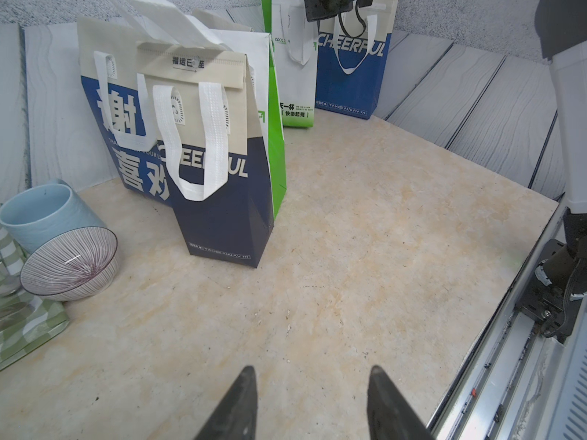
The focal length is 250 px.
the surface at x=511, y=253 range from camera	43.9 centimeters
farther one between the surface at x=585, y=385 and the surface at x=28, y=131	The surface at x=28, y=131
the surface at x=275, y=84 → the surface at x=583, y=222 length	46.1 centimeters
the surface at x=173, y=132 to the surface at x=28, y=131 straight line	38.2 centimeters
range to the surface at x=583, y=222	31.6 centimeters
